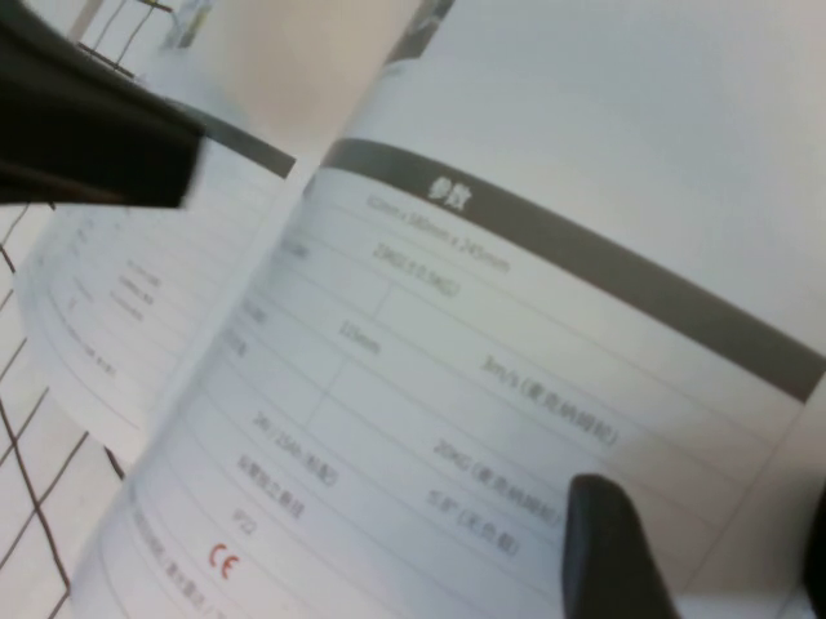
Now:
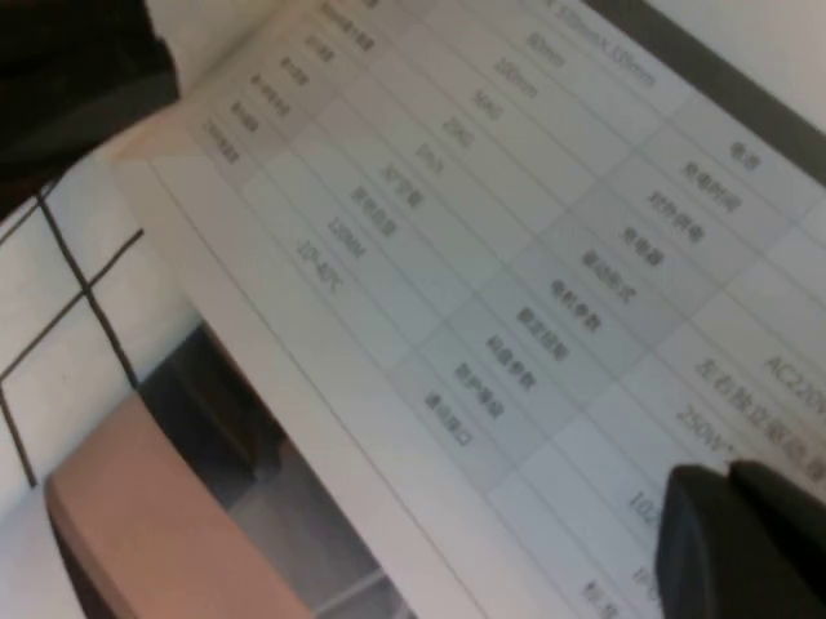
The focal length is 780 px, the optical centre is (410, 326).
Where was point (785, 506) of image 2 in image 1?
on the gripper
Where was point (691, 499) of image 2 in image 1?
on the gripper
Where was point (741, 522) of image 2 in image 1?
on the gripper
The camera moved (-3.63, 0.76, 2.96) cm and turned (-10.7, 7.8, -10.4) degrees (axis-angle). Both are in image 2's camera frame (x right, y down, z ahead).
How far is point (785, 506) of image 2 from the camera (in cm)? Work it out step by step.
Match in image 1: it moves with the camera, so can't triangulate
Estimated depth ~ 10.4 cm
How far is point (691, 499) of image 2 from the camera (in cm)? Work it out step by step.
Match in image 1: it moves with the camera, so can't triangulate
Estimated depth ~ 10.6 cm
